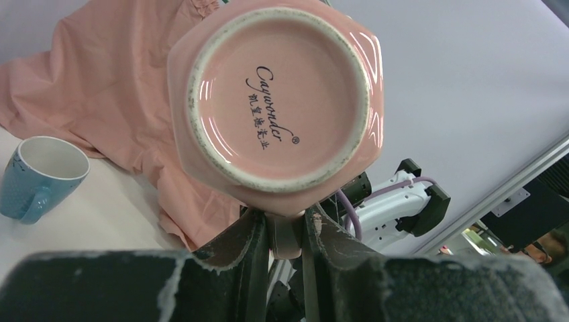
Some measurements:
[request] Could you check which is nearer to the camera, the point at (255,41) or the point at (227,221)?
A. the point at (227,221) B. the point at (255,41)
[reply] B
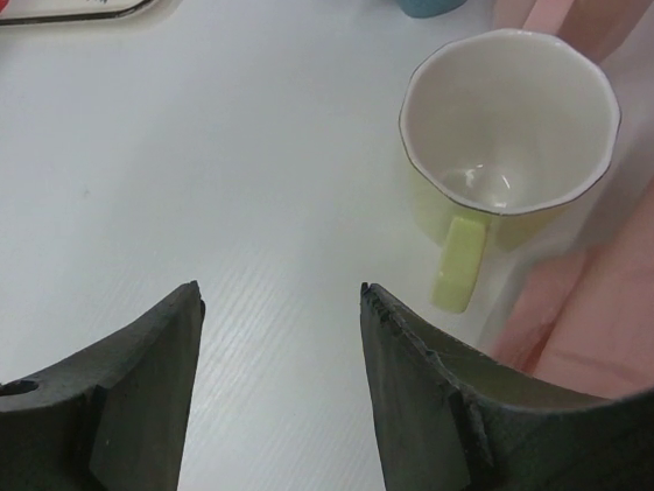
[request] Could you check which is nearer to the camera, the point at (317,229) or the point at (591,287)?
A. the point at (591,287) B. the point at (317,229)
[reply] A
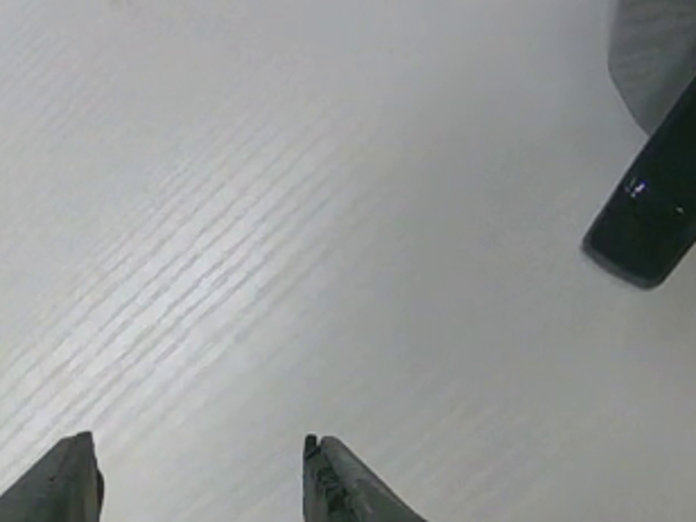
[request] Could you check which is nearer to the camera, the point at (633,71) or the point at (572,107)?
A. the point at (572,107) B. the point at (633,71)
[reply] B
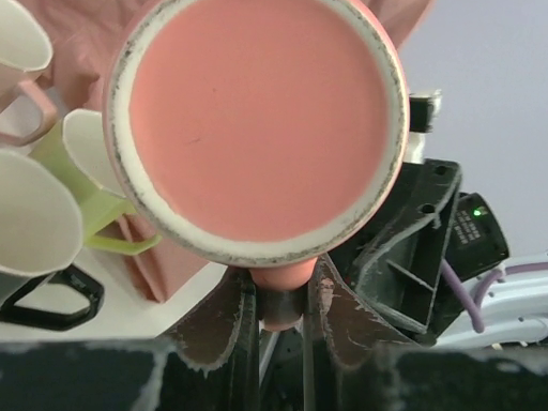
[request] Could you check which is nearer to the camera, the point at (278,184) or the point at (298,271)?
A. the point at (278,184) B. the point at (298,271)
[reply] A
